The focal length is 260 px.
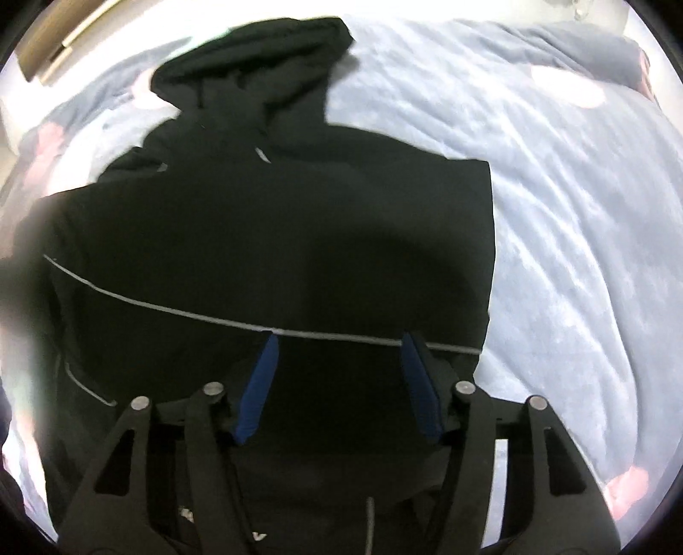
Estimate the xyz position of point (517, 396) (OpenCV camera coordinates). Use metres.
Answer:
(0.123, 0.084, 0.135)

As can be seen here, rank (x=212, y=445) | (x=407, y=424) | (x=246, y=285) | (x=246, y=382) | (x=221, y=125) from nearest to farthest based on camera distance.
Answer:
(x=212, y=445)
(x=246, y=382)
(x=407, y=424)
(x=246, y=285)
(x=221, y=125)

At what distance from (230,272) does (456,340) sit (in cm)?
15.9

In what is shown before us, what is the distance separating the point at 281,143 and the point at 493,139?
21.6cm

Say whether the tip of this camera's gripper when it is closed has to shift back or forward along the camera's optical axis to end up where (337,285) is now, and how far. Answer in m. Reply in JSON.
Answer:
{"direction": "forward", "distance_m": 0.036}

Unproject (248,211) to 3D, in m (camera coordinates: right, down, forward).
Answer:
(-0.070, -0.049, 0.192)

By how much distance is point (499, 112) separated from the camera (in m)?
0.23

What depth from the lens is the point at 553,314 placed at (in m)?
0.15

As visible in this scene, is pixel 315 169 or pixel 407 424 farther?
pixel 315 169

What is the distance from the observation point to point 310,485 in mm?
127

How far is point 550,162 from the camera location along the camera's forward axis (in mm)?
193

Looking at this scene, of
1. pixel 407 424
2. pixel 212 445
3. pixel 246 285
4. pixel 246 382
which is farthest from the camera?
pixel 246 285

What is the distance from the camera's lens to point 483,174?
192 mm

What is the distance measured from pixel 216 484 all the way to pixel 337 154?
222 millimetres

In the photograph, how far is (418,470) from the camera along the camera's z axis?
0.12 meters

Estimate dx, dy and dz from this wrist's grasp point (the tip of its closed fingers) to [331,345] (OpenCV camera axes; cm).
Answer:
(-0.5, 0.7, 2.6)

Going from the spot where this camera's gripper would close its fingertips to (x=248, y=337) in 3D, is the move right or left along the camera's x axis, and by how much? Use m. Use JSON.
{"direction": "left", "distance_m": 0.059}

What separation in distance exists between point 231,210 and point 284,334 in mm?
110

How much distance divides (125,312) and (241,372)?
0.17 m

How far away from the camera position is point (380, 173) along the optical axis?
0.19 metres

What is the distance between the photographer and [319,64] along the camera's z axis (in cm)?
23.6

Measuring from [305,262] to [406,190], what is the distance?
0.302ft

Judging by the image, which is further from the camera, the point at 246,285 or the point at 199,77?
the point at 199,77

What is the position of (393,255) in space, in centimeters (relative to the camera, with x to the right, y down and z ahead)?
(3.6, -1.2, 16.9)

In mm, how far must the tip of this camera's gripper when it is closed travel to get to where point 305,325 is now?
37

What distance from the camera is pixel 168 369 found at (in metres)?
0.16

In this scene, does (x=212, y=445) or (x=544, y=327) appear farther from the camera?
(x=544, y=327)
